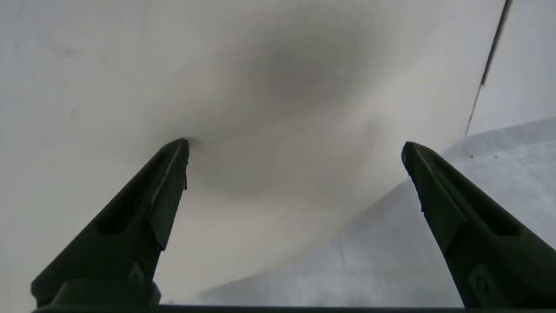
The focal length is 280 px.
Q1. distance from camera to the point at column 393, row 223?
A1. 63.4 cm

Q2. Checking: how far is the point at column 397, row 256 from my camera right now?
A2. 61.5 cm

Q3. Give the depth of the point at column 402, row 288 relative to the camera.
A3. 59.6 cm

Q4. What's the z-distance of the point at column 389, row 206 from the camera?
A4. 64.4 cm

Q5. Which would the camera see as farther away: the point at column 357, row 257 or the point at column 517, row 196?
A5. The point at column 357, row 257

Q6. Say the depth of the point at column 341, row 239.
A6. 69.2 cm

